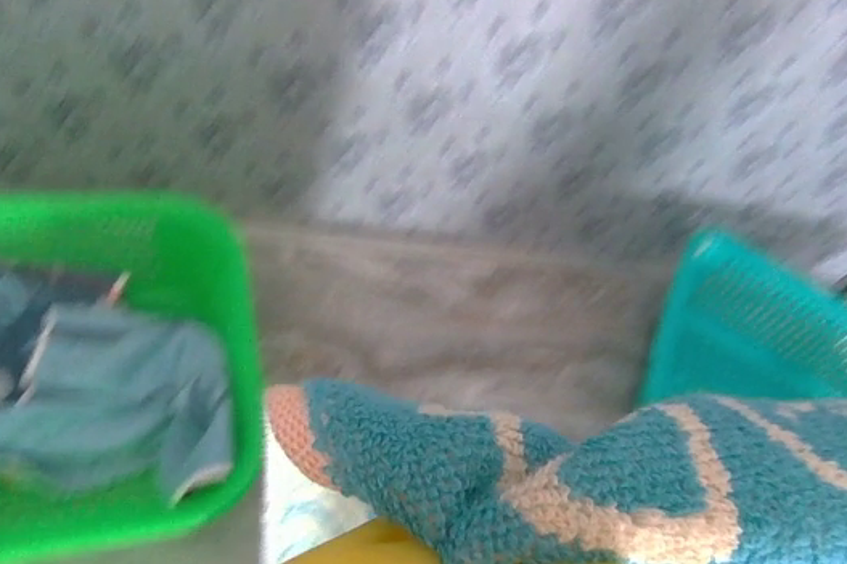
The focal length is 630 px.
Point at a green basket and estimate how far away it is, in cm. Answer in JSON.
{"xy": [180, 251], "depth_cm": 52.6}
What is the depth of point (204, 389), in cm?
45.9
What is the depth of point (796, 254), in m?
0.806
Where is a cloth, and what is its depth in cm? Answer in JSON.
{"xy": [127, 399], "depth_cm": 48.5}
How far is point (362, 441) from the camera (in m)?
0.085
